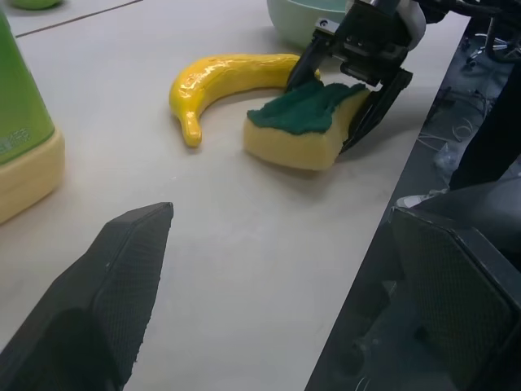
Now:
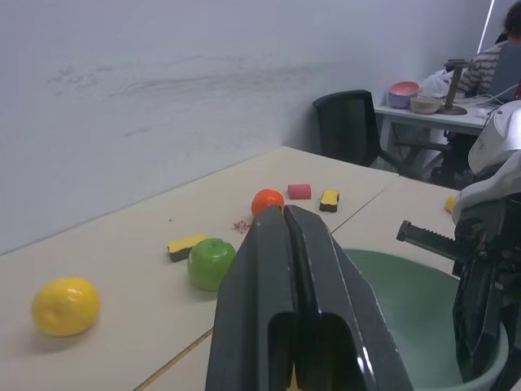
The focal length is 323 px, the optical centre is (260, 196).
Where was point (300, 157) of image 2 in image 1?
out of view
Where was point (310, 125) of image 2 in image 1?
out of view
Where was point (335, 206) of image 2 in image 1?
out of view
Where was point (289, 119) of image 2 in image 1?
out of view
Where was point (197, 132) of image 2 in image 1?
out of view
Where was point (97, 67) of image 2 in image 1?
out of view
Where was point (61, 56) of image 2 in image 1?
out of view
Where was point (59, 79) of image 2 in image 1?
out of view
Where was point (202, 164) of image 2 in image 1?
out of view
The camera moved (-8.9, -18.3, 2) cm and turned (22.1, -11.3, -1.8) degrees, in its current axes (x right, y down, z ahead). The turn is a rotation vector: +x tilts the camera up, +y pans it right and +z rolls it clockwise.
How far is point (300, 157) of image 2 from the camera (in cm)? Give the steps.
Same point in image 1: out of view, so can't triangulate
Depth by eye ≈ 91.0 cm
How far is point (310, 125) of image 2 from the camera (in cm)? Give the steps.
Same point in image 1: out of view, so can't triangulate
Depth by eye ≈ 105.8 cm
